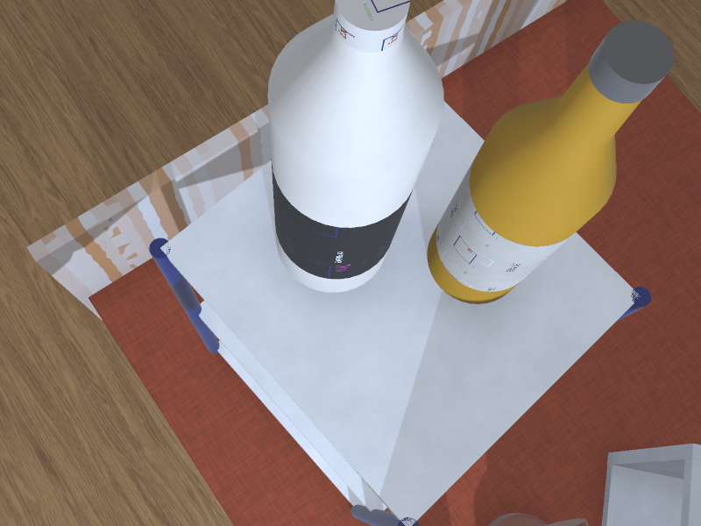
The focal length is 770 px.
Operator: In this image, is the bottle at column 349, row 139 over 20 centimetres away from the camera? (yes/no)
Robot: Yes
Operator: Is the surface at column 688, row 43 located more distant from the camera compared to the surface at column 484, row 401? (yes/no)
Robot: Yes
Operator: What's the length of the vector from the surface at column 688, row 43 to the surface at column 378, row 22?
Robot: Approximately 197.7 centimetres.
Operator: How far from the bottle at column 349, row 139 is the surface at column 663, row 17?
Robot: Roughly 195.8 centimetres in a straight line.
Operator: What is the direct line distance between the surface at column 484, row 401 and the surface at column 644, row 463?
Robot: Best guess: 43.6 centimetres.
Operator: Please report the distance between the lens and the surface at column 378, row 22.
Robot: Its depth is about 30.7 centimetres.
